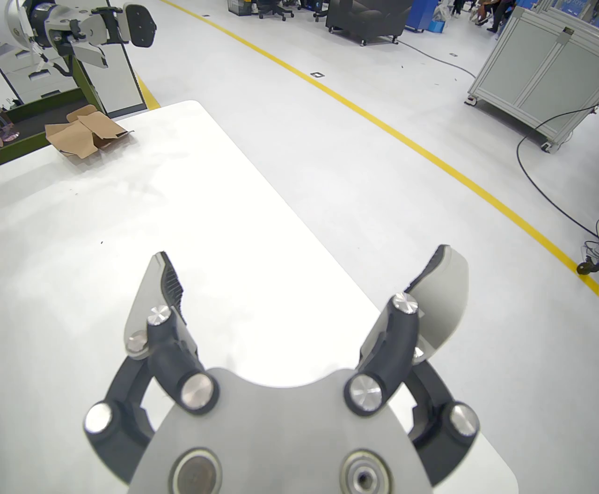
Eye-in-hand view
Depth reading at the carton at (85, 133)?
48.5 centimetres
distance from camera to the spot at (47, 156)?
46.4 centimetres
How far is the spot at (89, 272) from where the picture was taken?
34.2 centimetres
